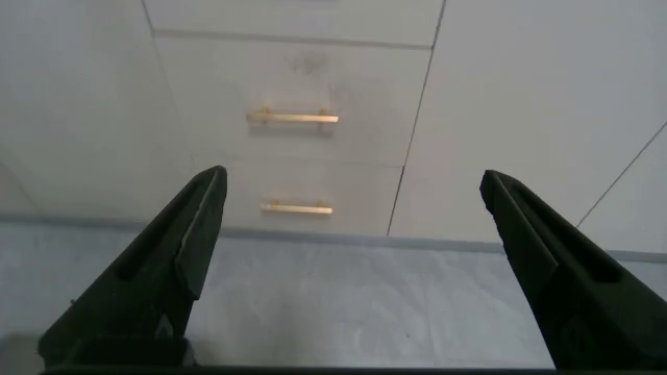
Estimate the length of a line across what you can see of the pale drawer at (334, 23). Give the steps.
Real size ≈ 40.7 cm
Endpoints: (151, 23), (437, 23)
Size in the image = 437 - 151 = 286 px
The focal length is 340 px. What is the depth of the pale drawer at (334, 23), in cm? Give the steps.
Depth = focal length × real size / size in the image = 340 × 40.7 / 286 = 48.4 cm
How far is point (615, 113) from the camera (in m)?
0.580
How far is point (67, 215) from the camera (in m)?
0.830
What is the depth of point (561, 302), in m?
0.086
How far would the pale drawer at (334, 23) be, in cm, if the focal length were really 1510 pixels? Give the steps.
Depth = focal length × real size / size in the image = 1510 × 40.7 / 286 = 214.9 cm
